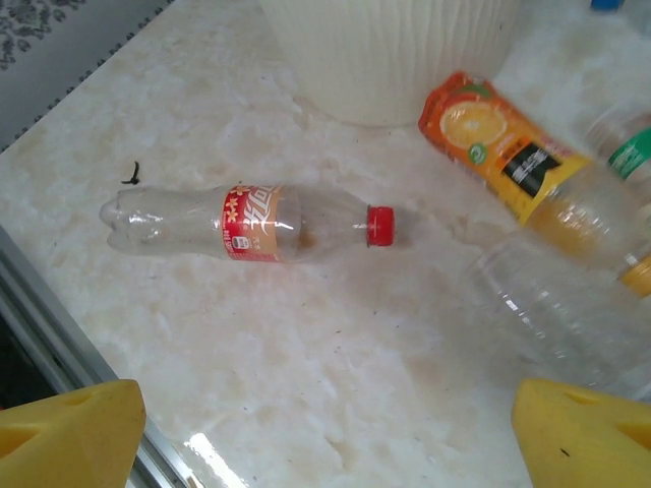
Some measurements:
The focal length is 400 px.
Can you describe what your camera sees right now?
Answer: Several plastic bottles lie on a pale marbled surface near the base of a cream-coloured container, with two yellow gripper fingers at the bottom corners.
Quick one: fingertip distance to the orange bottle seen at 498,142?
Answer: 25.0 centimetres, roughly.
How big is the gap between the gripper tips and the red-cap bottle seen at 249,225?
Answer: Distance is 21.6 centimetres.
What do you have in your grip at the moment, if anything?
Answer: Nothing; the gripper is empty.
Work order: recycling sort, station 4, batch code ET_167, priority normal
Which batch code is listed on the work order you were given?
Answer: The batch code is ET_167.
